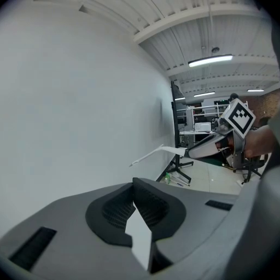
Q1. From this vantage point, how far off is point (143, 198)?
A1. 0.084 meters

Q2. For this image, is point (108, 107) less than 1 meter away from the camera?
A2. yes

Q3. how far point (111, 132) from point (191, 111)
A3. 2.454 meters

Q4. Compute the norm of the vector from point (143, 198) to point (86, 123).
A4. 0.553 meters

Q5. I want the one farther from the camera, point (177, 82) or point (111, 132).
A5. point (177, 82)

